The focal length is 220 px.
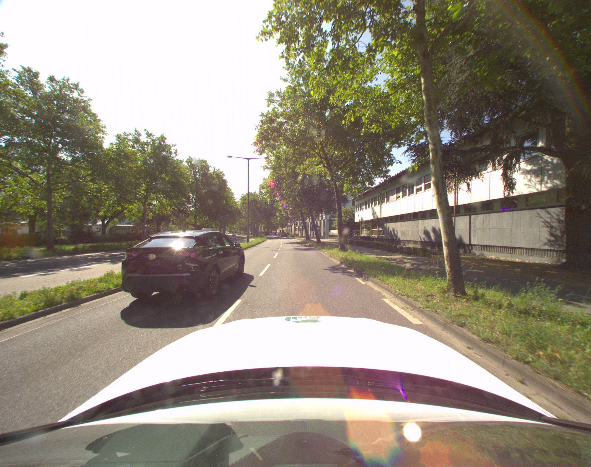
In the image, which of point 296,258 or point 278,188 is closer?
point 296,258

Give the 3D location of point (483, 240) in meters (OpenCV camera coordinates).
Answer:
(13.10, 0.57, 15.73)

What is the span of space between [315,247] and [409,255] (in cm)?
996

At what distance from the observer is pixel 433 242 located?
838 inches

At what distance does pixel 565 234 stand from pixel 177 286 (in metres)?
13.5

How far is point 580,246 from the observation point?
826 cm

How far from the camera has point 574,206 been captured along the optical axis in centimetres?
704

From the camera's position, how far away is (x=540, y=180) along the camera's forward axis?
11.7 meters

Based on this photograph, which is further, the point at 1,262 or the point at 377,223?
the point at 377,223

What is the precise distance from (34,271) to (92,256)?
7.30 meters

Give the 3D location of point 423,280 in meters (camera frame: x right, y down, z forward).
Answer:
(3.48, 1.35, 6.23)

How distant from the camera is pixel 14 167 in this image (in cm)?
1666

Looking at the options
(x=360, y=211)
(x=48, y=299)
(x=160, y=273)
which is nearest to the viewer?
(x=160, y=273)

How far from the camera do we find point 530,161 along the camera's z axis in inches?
482

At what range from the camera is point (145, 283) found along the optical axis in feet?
13.0

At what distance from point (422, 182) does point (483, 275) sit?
16.6 meters

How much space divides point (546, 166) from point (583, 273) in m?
6.54

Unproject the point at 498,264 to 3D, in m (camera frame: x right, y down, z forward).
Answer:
(9.57, 1.53, 10.62)

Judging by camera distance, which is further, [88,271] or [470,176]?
[470,176]

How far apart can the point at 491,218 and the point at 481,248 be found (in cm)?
224

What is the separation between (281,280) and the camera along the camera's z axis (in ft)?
24.4

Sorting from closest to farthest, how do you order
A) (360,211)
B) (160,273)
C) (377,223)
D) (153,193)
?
(160,273)
(153,193)
(377,223)
(360,211)

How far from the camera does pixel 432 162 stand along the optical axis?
497 cm
